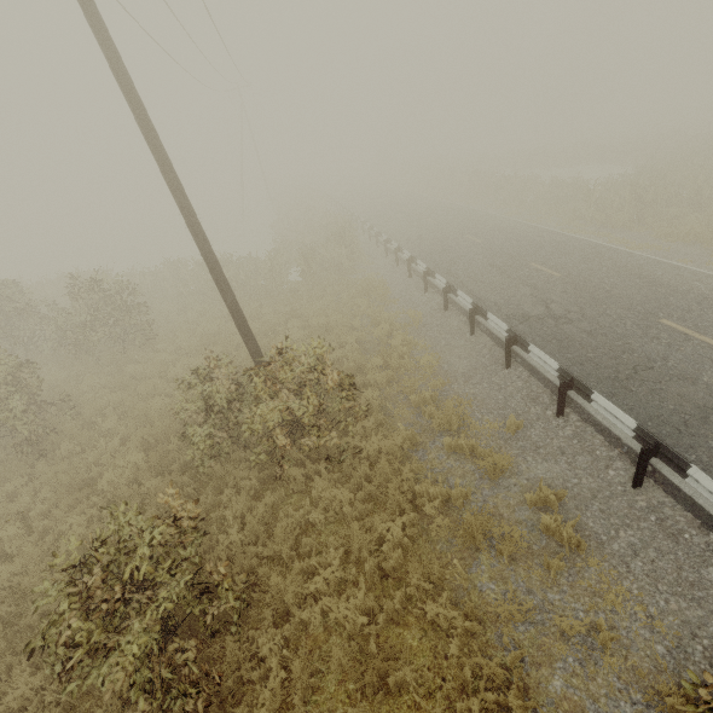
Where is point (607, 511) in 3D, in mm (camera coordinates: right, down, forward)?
(3884, 2402, 5953)

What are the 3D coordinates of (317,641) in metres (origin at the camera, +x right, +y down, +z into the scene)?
(-0.54, 3.89, 5.30)

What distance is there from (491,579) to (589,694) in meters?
1.49

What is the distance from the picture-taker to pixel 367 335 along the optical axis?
41.8ft

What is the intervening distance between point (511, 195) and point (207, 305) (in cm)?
2176

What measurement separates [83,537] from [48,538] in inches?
34.7

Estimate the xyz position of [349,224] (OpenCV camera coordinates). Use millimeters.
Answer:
(-348, -6998, 20423)

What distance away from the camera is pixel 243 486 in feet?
24.8

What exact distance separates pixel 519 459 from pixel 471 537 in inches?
78.4

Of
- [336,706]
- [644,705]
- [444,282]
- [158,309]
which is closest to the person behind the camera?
[644,705]

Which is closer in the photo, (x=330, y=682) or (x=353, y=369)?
(x=330, y=682)

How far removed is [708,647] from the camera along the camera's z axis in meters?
4.35

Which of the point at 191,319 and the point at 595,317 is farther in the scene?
the point at 191,319

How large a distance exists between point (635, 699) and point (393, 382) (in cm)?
700

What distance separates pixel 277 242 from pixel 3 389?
1783cm

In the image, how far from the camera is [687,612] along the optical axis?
15.3ft

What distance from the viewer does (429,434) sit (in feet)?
26.7

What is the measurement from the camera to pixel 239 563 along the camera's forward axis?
20.0 ft

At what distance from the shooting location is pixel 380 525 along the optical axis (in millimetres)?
6330

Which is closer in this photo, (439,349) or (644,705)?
(644,705)

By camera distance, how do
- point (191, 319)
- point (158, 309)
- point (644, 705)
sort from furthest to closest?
point (158, 309) > point (191, 319) > point (644, 705)
